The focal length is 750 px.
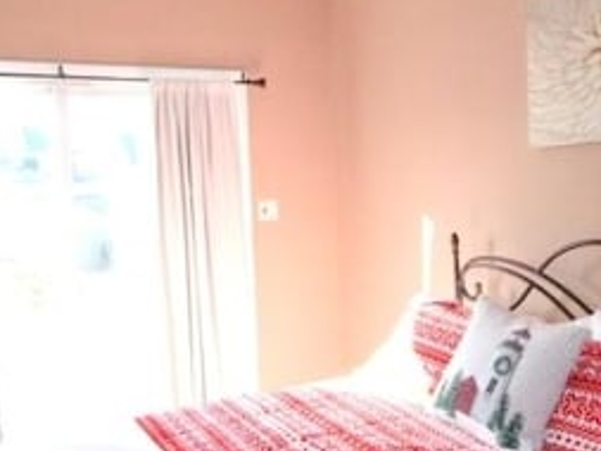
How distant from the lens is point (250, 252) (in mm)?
3827

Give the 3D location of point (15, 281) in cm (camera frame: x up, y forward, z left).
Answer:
(-25, 338, 129)

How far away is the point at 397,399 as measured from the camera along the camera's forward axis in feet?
8.83

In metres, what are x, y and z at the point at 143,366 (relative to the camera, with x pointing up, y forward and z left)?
(-0.68, 3.64, 0.76)

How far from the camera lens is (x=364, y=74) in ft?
12.6

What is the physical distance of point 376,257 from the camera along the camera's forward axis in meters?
3.87

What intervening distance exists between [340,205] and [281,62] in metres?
0.83

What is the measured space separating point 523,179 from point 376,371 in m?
0.96

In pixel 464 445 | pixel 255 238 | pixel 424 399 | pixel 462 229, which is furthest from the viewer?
pixel 255 238

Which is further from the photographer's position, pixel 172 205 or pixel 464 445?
pixel 172 205

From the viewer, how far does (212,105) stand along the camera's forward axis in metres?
3.68

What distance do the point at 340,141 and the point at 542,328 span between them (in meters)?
1.99

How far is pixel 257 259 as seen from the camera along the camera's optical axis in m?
3.89

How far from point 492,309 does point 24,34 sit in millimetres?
2333

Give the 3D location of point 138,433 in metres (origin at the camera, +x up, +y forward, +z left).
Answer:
(-0.67, 2.41, 0.52)

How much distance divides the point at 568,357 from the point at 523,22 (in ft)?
4.42

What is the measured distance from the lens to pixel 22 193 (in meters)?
3.38

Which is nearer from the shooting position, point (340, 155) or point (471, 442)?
point (471, 442)

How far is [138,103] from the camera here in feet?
11.8

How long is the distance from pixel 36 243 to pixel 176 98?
0.94 m

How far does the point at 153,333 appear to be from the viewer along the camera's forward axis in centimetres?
362

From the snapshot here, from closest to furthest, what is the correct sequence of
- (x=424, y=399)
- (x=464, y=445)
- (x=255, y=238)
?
(x=464, y=445) → (x=424, y=399) → (x=255, y=238)

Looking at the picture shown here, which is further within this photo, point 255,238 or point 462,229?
point 255,238
